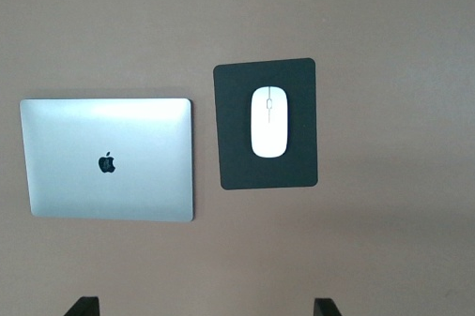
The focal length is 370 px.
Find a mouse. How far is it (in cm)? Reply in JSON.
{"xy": [269, 122], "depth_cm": 59.2}
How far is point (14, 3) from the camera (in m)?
0.607
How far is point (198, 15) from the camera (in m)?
0.582
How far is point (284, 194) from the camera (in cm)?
62.4
